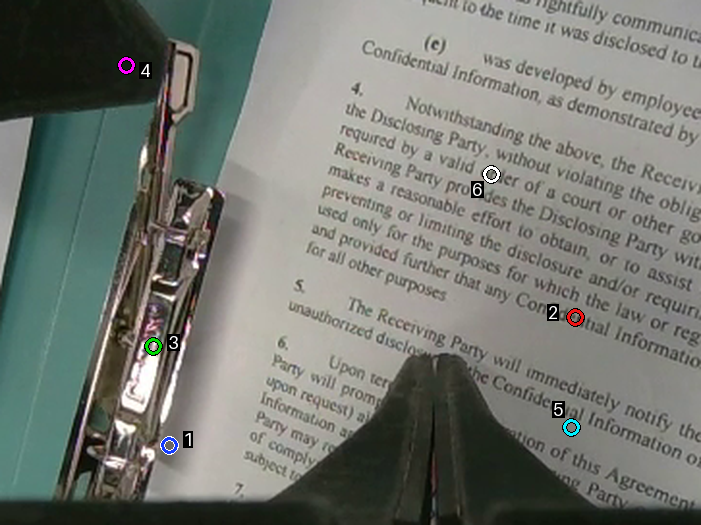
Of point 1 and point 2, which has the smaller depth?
point 2
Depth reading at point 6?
15 cm
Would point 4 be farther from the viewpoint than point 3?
nope
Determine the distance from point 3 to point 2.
9 cm
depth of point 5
14 cm
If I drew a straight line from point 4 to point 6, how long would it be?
7 cm
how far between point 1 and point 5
9 cm
